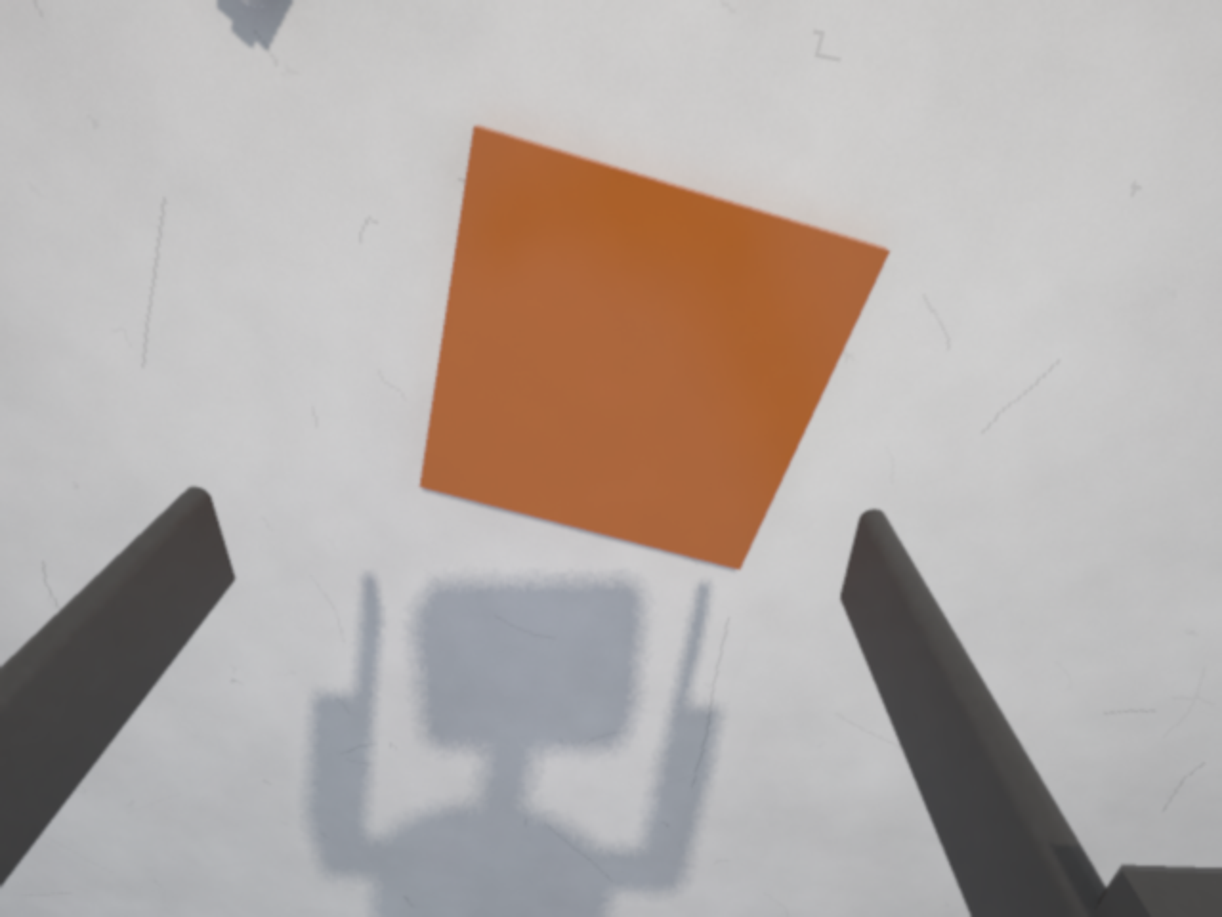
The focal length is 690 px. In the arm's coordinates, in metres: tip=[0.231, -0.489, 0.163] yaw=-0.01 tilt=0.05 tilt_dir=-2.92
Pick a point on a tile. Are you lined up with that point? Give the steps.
Tile: at (632, 348)
Where the gripper would land: (590, 343)
Error right in the picture: about 0.011 m
Error up in the picture: about -0.001 m
Picture right, in the arm's axes = (cos(yaw), sin(yaw)) = (cos(-0.01), sin(-0.01)) = (1.000, -0.010)
Picture up, in the arm's axes = (-sin(yaw), cos(yaw)) = (0.010, 1.000)
Move = error right * picture right + error up * picture up = 0.011 * (1.000, -0.010) + (-0.001) * (0.010, 1.000) = (0.011, -0.001) m
Target = tip + move = (0.231, -0.489) + (0.011, -0.001) = (0.242, -0.490) m
Length of the move = sqrt(0.011^2 + (-0.001)^2) = 0.011 m
Lined up (within 0.02 m)? 0.011 < 0.02, so yes
